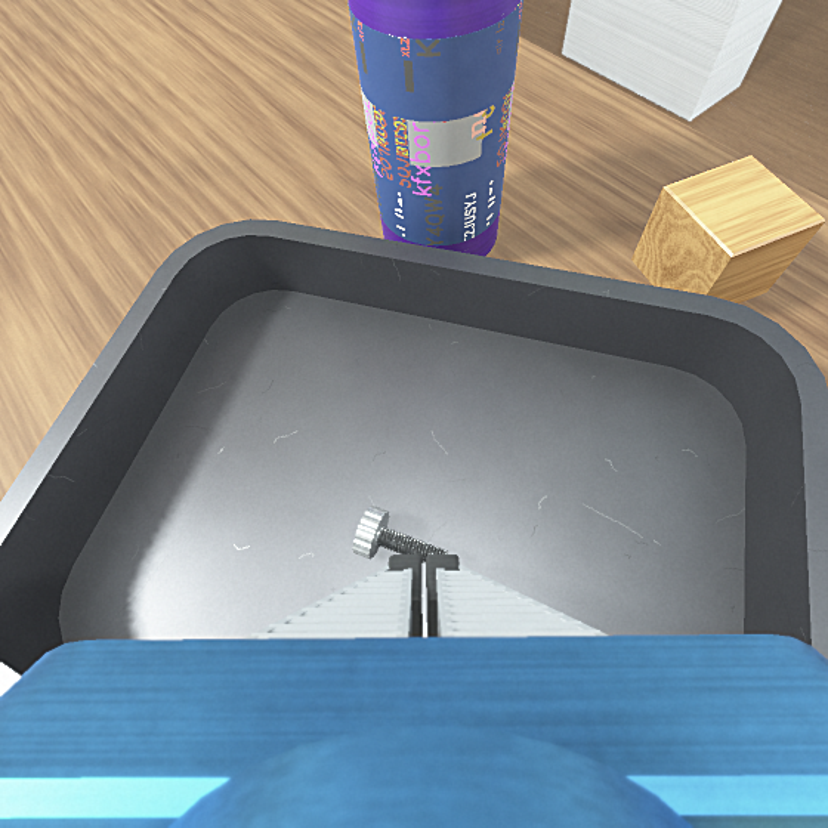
How far do I need to slide sideways to line up with the block? Reply in plain English. That's 9.3 cm to the right.
What direction, left or right, puts the gripper in line with the bolt? Reply in plain English. Looks like left.
How far to go forward till I'm level with the tray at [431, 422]? Reply in plain English. 4.1 cm more.
Should the hand be moved left or right to match up with the point at [145, 123]? Reply in plain English. From what I can see, left.
